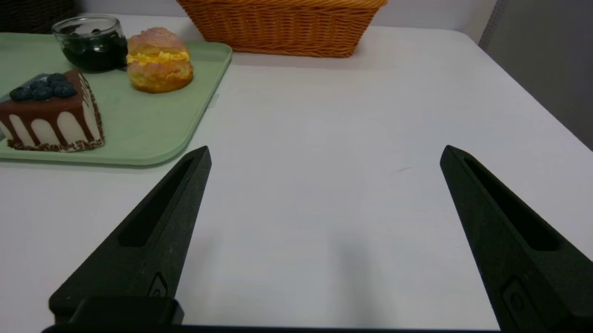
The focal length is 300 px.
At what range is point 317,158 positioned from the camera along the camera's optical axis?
0.910 ft

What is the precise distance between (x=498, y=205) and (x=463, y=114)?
0.30 meters

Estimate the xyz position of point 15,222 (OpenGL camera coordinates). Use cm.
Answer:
(-20.3, -3.9, -21.3)

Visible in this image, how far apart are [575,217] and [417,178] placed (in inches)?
4.84

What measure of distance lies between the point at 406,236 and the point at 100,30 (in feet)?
1.43

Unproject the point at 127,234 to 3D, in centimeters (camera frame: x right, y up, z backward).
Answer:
(-4.4, -1.7, -7.6)

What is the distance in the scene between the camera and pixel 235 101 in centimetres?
34.3

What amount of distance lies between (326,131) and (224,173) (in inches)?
4.46

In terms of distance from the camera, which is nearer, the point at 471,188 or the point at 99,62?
the point at 471,188

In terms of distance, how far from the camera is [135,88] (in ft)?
1.15

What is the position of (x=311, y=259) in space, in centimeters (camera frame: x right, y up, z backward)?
(0.8, -6.1, -20.2)

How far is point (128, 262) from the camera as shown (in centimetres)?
6.7

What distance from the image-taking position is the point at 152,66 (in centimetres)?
33.0

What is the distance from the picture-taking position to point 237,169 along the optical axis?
262 millimetres

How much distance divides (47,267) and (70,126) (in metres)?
0.12

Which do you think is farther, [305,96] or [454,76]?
[454,76]

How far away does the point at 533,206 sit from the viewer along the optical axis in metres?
0.24

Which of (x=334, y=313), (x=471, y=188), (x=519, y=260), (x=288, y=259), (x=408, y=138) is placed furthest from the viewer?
(x=408, y=138)

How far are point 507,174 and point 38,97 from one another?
1.344 ft

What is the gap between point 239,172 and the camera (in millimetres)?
260

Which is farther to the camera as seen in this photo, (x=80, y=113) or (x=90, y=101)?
(x=90, y=101)

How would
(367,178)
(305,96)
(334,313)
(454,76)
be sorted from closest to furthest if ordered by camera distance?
(334,313) < (367,178) < (305,96) < (454,76)

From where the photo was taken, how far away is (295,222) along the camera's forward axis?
22.4 cm
